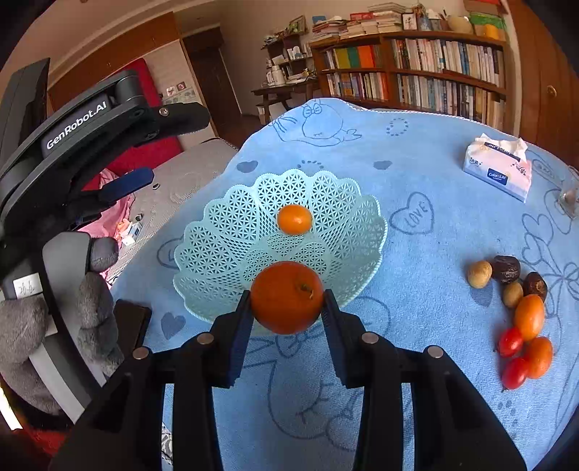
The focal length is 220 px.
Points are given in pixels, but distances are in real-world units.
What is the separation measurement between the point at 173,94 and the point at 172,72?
0.389 meters

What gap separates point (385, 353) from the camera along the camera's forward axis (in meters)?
0.066

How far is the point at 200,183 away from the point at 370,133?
118.4cm

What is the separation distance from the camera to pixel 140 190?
1.685 meters

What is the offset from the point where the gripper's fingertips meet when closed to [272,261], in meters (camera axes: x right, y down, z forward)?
(-0.018, -0.010, 0.124)

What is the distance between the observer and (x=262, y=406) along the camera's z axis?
5.64 inches

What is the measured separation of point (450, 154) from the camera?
12.09 inches

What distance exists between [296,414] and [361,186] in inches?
11.43

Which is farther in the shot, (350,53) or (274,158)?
(350,53)

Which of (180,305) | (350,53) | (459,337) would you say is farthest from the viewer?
(350,53)

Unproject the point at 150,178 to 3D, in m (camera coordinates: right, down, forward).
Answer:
(-0.129, -0.056, 0.176)

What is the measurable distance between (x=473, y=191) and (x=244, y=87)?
4.981 meters

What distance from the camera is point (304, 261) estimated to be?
243mm

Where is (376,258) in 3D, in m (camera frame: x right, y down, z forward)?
(0.071, 0.016, 0.168)

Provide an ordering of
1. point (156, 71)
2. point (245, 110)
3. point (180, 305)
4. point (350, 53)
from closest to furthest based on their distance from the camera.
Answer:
point (180, 305) < point (350, 53) < point (156, 71) < point (245, 110)

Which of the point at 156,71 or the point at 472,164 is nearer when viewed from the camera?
the point at 472,164

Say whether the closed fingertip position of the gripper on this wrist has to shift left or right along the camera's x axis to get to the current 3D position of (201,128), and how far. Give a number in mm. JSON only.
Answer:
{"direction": "left", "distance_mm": 51}

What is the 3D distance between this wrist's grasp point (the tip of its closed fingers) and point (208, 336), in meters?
0.061

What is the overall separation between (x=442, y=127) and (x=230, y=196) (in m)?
0.456

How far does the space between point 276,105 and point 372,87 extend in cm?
182.1

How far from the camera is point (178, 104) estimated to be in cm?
8.8

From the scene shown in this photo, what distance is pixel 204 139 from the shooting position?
3.187 m

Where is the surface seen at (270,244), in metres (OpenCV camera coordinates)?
(-0.022, 0.007, 0.273)

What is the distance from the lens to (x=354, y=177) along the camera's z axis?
324 millimetres

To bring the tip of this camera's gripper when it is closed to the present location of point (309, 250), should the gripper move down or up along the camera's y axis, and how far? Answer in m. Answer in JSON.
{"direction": "up", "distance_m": 0.022}

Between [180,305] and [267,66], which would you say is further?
[267,66]

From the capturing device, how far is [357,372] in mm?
64
